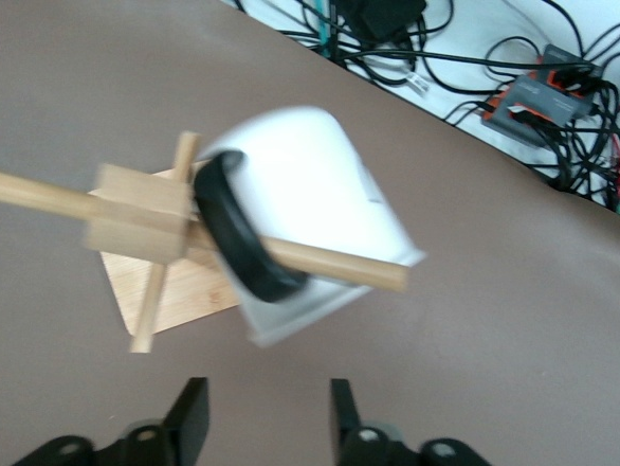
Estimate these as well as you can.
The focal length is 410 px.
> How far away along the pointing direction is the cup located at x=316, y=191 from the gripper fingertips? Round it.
1 cm.
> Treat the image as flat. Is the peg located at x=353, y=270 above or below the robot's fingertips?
In the image, the peg located at x=353, y=270 is above the robot's fingertips.
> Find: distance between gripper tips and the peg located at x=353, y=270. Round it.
About 7 cm from the peg located at x=353, y=270.
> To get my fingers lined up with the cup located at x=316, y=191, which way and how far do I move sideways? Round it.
Just about 2 cm right.
